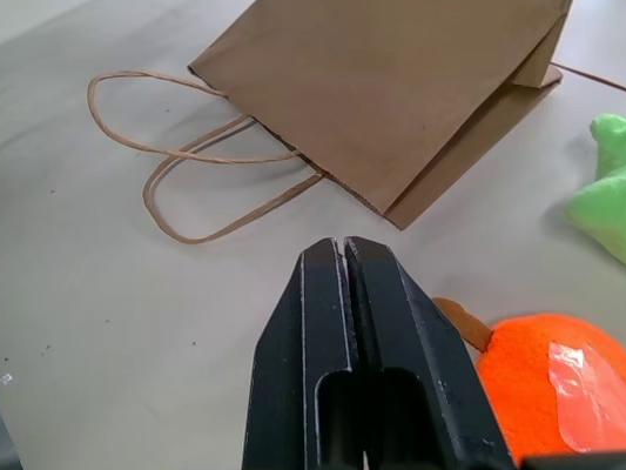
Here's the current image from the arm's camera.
Tell me the distance between the camera and point [166, 199]. (in inches) Just the number.
11.1
How far is point [364, 255] from where the picture was taken? (in inches) Just the number.
3.2
Which one is more distant from the lens: point [109, 230] or point [590, 239]?
point [109, 230]
how far is it point [109, 230] to point [364, 255]
(in inches) Just the number.
9.1
What is the distance between the camera and point [458, 47]? (in inches) Just the number.
9.6
If you stretched a string from point [458, 47] straight to point [448, 369], how long would it be? (in inches) Just the number.
8.8
Which of these two is further from the camera: point [591, 247], point [448, 369]?
point [591, 247]
